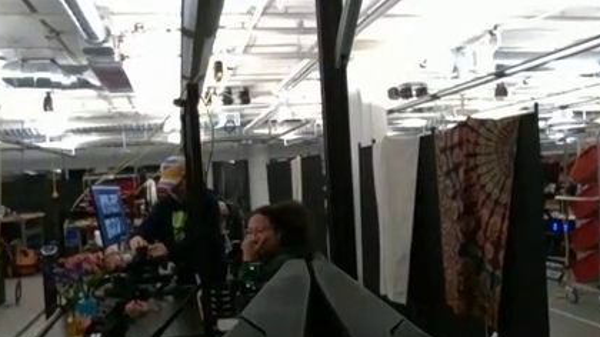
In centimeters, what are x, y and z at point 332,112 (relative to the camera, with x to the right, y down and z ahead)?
(4.8, -8.6, 73.3)

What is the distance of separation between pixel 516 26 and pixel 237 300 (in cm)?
440.2

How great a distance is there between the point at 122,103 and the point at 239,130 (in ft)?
4.646

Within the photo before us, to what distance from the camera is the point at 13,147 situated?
5.195 metres

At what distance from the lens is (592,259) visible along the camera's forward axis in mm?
5050

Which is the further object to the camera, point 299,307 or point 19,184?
point 19,184

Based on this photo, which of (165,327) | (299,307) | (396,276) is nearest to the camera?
(299,307)

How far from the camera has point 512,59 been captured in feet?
17.047

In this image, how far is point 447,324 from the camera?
11.003 feet

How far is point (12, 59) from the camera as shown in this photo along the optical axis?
4814mm

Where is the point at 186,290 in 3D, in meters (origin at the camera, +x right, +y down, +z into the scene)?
(-0.621, 0.666, 2.450)

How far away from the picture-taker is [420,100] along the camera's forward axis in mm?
5341

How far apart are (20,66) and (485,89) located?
5091 mm

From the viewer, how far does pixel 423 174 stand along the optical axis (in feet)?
11.936

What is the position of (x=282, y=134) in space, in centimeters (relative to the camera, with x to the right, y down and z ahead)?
(-22.1, -39.1, 554.6)

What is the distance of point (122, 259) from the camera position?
230.3cm

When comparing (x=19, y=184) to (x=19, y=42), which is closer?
(x=19, y=42)

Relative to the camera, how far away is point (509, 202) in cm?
279.4

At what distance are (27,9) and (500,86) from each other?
15.910 ft

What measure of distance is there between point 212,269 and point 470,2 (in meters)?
3.452

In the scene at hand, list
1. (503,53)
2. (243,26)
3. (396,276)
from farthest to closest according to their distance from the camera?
(503,53)
(243,26)
(396,276)

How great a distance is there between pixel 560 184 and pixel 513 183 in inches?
125.03

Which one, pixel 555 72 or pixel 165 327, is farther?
pixel 555 72
